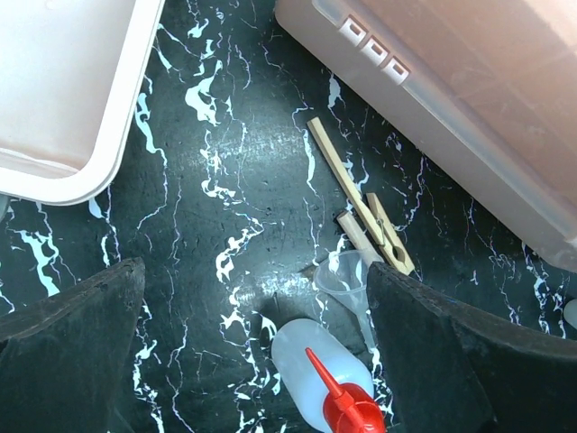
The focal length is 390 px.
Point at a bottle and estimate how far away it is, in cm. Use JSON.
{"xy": [315, 364], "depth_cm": 24.1}
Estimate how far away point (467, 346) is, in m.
0.078
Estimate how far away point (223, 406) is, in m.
0.368
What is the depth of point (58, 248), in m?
0.333
